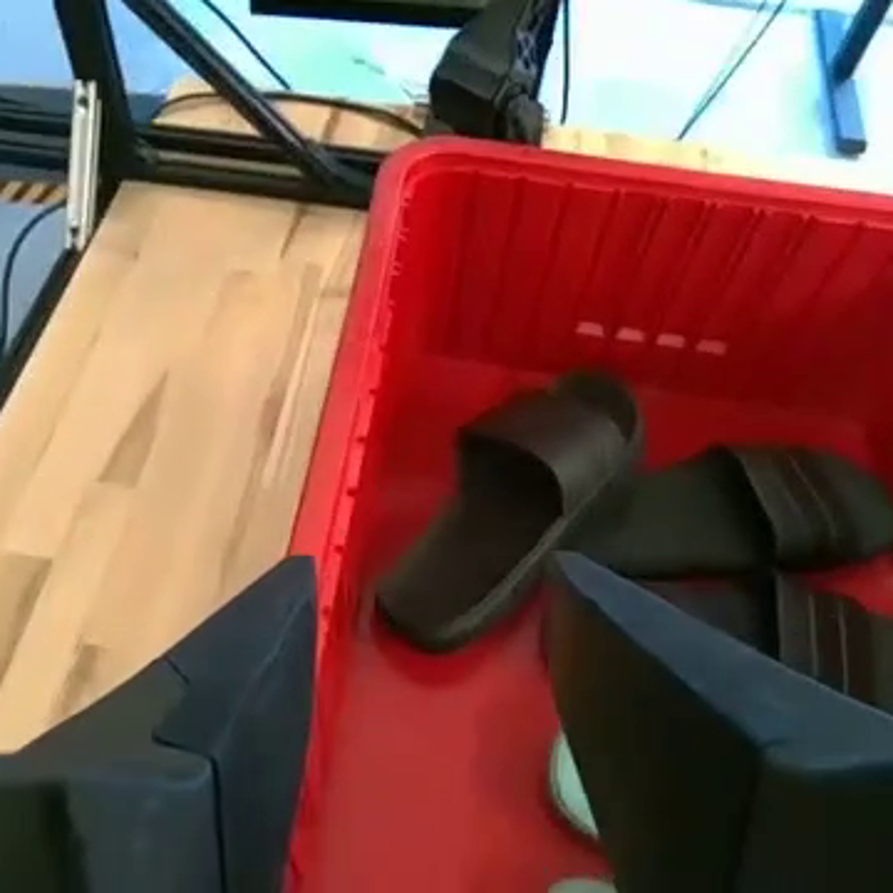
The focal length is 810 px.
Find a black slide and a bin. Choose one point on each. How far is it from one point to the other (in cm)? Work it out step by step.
Black slide: at (551, 447), depth ≈ 52.4 cm
Bin: at (876, 326), depth ≈ 59.0 cm
Offset in the image plane ≈ 27.0 cm
Depth offset = 59.0 - 52.4 = 6.6 cm
Total distance = √(offset in the image plane² + depth offset²) = √(27.0² + 6.6²) = 27.8 cm
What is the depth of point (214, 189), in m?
0.82
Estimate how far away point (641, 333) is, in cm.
63.4
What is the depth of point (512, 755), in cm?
51.7
